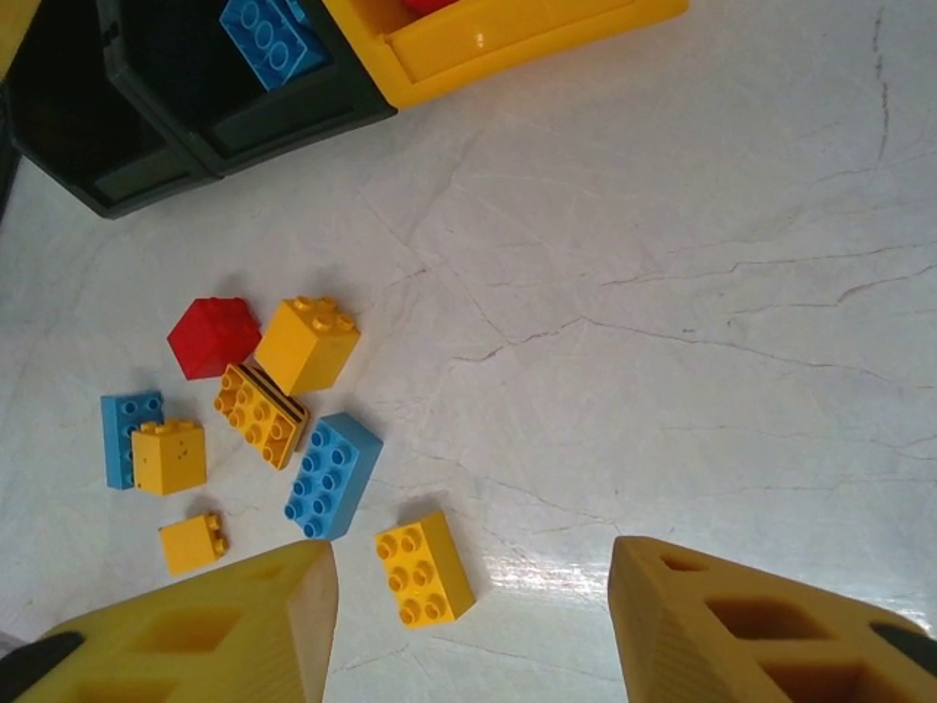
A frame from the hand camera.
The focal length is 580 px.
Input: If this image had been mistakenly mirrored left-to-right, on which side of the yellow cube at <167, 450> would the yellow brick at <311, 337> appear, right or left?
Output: left
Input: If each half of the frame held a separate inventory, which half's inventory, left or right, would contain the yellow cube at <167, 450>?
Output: left
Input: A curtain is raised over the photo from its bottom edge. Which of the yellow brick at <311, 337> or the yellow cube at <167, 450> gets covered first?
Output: the yellow cube
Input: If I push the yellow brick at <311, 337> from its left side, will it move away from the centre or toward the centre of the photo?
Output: toward the centre
